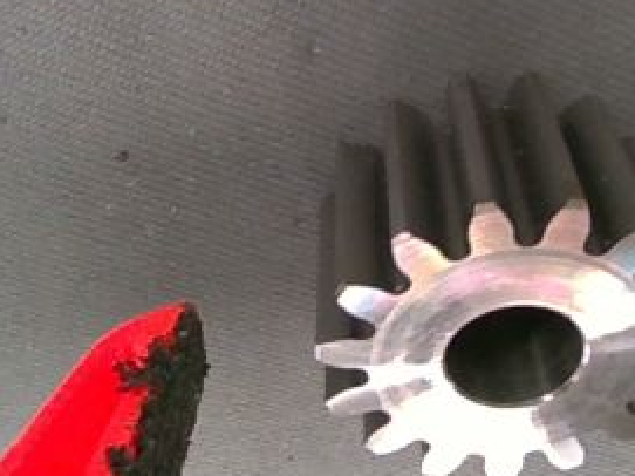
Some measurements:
Q: Which of the point at column 500, row 334 or the point at column 118, row 280 is the shorter distance from the camera? Reply in plain English.
A: Looks like the point at column 500, row 334.
Q: In this picture, how far from the camera is the gear near column 507, row 301? Reply in plain English.
A: Depth: 8.6 centimetres.
Q: what's the gap in depth from the point at column 83, row 460 to the point at column 242, row 198
Reply in plain English.
A: The point at column 242, row 198 sits 3.7 centimetres further back.
Q: Judging from the image, how far is the point at column 62, row 425 from the gear near column 507, row 301? Reply in plain English.
A: Around 4.0 centimetres.
Q: I'd like the distance from the camera to the point at column 429, row 336. Reply in plain English.
A: The point at column 429, row 336 sits about 8.9 centimetres away.
Q: What's the range from the camera to the point at column 62, row 425? Reply in plain English.
A: Its depth is about 7.8 centimetres.
Q: Depth estimate for the point at column 125, row 355, please. Reply in plain English.
A: Maybe 8.9 centimetres.
Q: how far away is the point at column 118, row 280 from the point at column 429, row 336
Reply in plain English.
A: Looks like 4.9 centimetres.
